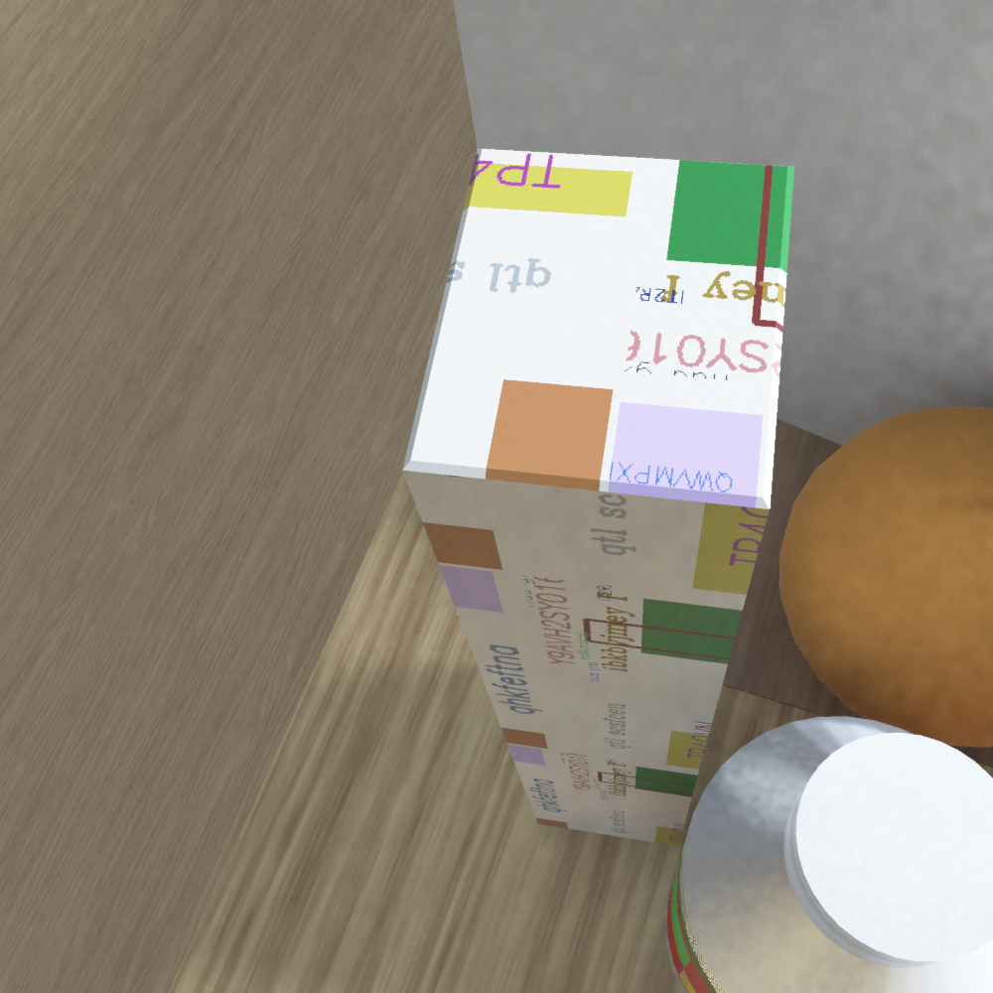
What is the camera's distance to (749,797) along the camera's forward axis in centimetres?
18.2

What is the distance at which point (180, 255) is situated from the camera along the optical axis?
1.246 metres

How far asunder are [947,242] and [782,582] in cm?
8.5

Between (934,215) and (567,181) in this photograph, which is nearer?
(567,181)

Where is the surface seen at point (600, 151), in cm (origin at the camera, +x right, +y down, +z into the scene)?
(2.5, -8.5, 27.2)

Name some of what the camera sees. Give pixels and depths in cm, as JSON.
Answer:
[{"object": "box", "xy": [605, 461], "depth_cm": 10.8}]

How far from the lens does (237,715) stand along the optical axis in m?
0.999

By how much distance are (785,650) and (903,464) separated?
7.5 centimetres

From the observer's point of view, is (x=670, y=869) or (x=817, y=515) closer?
(x=817, y=515)

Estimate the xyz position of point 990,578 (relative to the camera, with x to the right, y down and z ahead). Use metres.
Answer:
(0.101, 0.017, 0.227)

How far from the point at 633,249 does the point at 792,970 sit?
11.4cm

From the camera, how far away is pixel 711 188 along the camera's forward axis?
122 mm

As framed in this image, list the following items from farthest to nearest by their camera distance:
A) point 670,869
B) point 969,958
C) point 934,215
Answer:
point 670,869, point 934,215, point 969,958

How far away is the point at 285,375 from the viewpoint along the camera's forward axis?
1.158 m

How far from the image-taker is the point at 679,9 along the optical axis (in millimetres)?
224

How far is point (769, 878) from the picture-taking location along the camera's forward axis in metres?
0.169

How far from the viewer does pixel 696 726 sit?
6.98 inches
